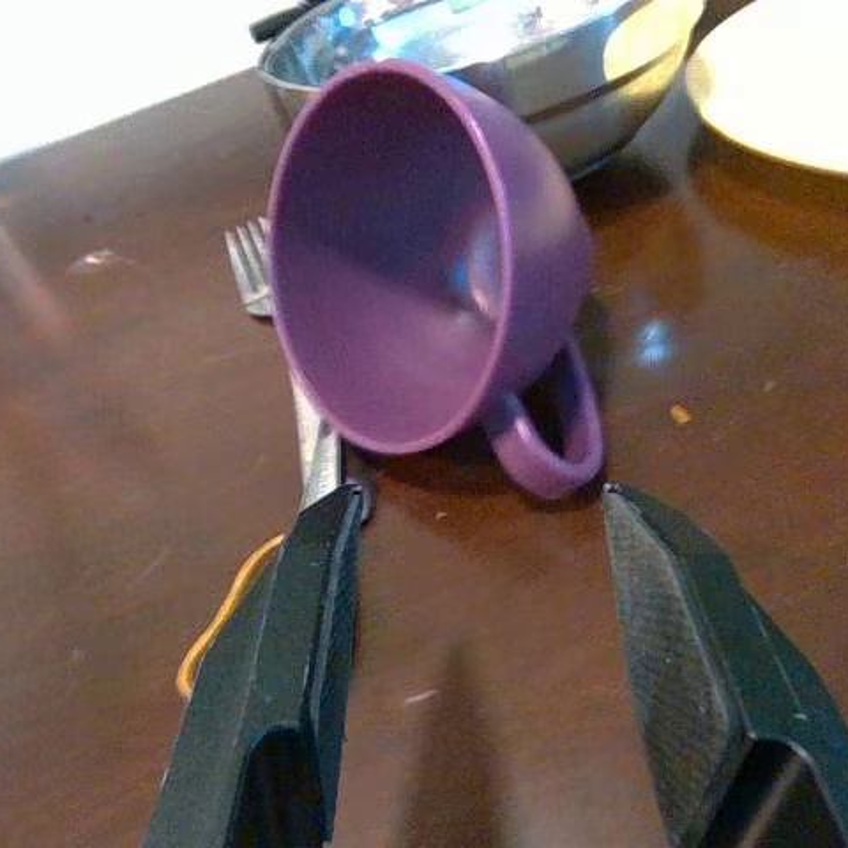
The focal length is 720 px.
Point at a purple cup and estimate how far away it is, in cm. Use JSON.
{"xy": [433, 246], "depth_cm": 22.8}
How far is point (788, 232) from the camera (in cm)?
24.0
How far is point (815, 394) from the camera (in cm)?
18.8
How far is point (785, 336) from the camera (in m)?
0.21
